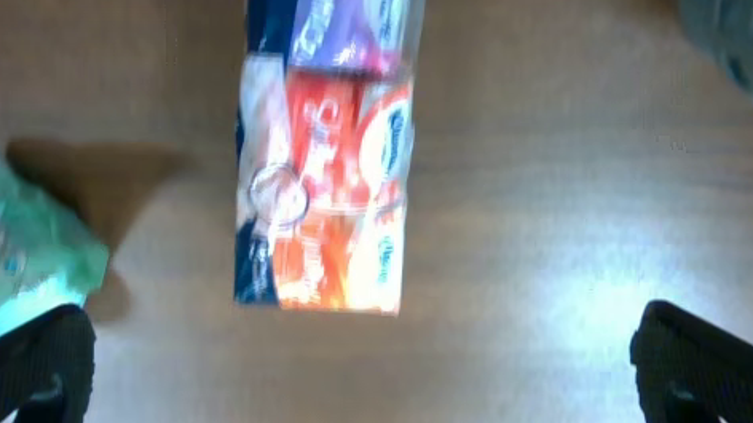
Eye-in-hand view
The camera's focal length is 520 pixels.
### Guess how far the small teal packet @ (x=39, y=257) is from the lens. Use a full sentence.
The distance from the camera to the small teal packet @ (x=39, y=257) is 221 millimeters.

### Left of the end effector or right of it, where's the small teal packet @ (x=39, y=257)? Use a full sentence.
With respect to the fingers, the small teal packet @ (x=39, y=257) is located on the left.

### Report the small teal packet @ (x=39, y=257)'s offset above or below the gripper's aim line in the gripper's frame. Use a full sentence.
The up/down move of the end effector in its own frame that lines it up with the small teal packet @ (x=39, y=257) is 67 millimeters down.

